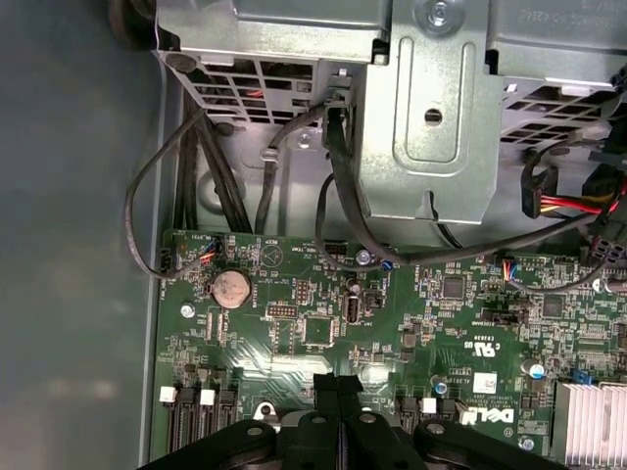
Looking through the camera, point 465,94 is about 13 centimeters away.
Looking through the camera, point 267,242 is about 21 centimeters away.
Looking through the camera, point 161,347 is about 21 centimeters away.
Looking through the camera, point 43,431 is about 12 centimeters away.
